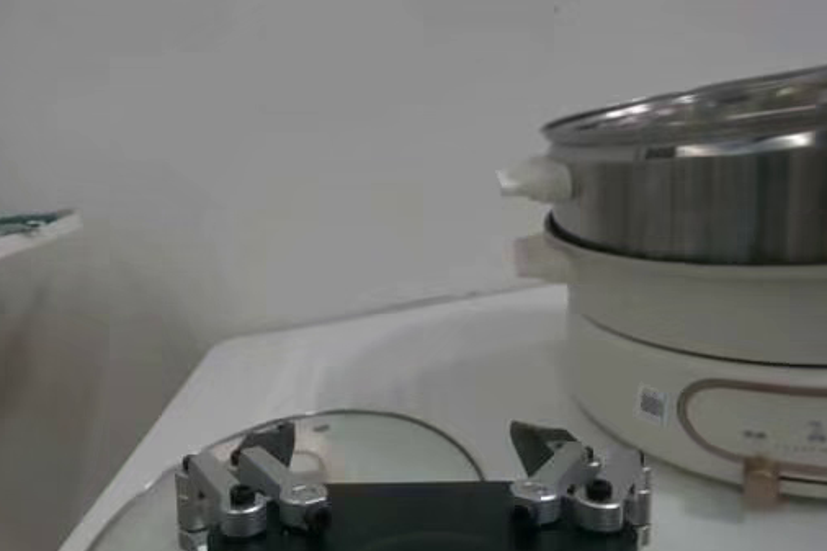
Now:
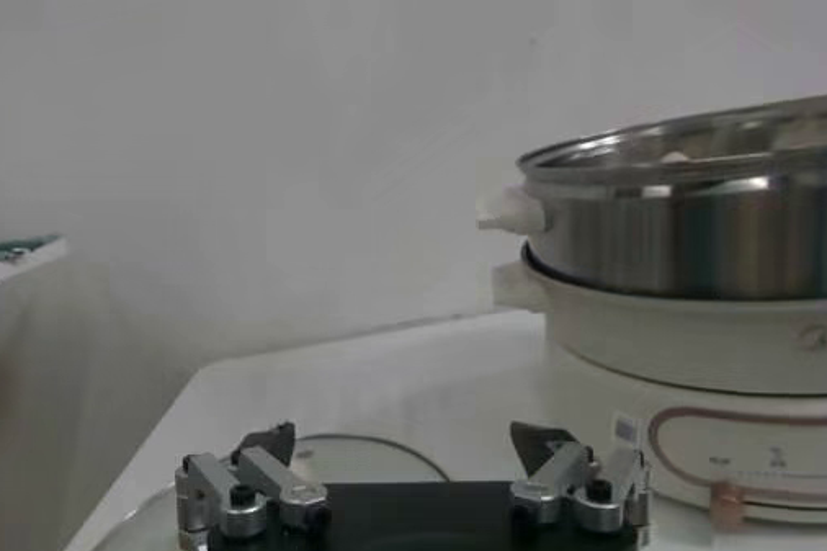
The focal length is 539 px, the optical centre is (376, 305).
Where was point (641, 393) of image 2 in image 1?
[670, 365]
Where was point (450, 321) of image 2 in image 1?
[467, 299]
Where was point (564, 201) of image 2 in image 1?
[591, 165]
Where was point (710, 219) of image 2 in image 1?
[748, 179]
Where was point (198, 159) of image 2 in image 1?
[212, 133]
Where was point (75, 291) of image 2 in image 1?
[90, 268]
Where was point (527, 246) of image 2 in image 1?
[550, 216]
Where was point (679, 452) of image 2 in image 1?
[709, 426]
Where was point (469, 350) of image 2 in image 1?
[487, 328]
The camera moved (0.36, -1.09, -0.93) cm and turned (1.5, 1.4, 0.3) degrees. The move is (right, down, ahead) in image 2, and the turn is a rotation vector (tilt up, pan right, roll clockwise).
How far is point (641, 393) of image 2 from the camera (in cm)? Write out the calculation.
Same point in image 1: (670, 365)
Lens distortion: small
With the camera's turn undone = (670, 365) rotated by (-1.5, -1.4, -0.3) degrees = (654, 377)
Shift in y = 377 − 393 = -16 px
Pixels from centre = 377 − 305 = 72 px
Depth = (focal length × move down − pixels from centre × move ahead) / shift = (539 × (-1.09) − 72 × (-0.93)) / (-16) = (-587.51 − (-66.96)) / (-16) = -520.55 / (-16) = 32.5 cm
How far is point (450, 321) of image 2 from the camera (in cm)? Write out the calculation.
Same point in image 1: (467, 299)
Lens distortion: small
With the camera's turn undone = (467, 299) rotated by (-1.5, -1.4, -0.3) degrees = (454, 313)
Shift in y = 313 − 321 = -8 px, too small to triangulate
Depth by eye ≈ 72.1 cm
